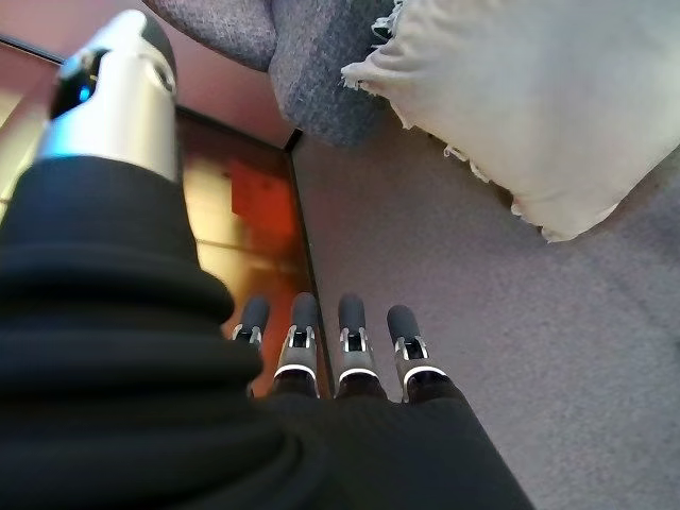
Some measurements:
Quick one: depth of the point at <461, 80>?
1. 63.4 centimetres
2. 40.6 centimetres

2. 40.6 centimetres

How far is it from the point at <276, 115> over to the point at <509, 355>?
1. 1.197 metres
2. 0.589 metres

1. 1.197 metres

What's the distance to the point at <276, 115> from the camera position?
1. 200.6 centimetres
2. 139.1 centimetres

2. 139.1 centimetres

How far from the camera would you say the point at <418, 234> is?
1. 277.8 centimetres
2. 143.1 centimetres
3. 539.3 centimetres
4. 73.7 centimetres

4. 73.7 centimetres

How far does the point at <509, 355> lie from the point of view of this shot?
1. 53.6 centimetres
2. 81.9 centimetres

1. 53.6 centimetres

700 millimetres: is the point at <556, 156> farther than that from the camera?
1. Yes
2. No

2. No

